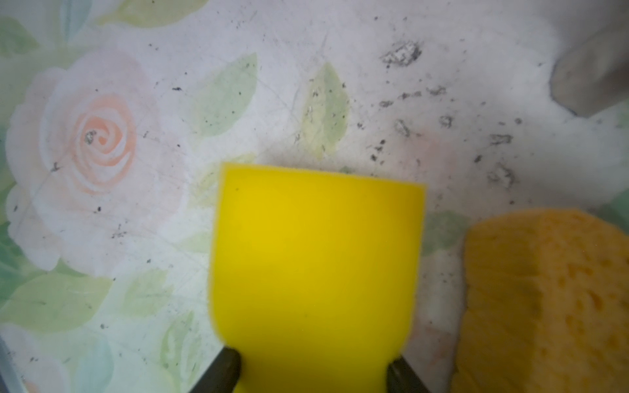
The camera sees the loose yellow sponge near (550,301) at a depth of 6.3cm.
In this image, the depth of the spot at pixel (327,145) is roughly 10.6cm.
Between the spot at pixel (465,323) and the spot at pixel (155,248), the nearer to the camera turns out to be the spot at pixel (465,323).
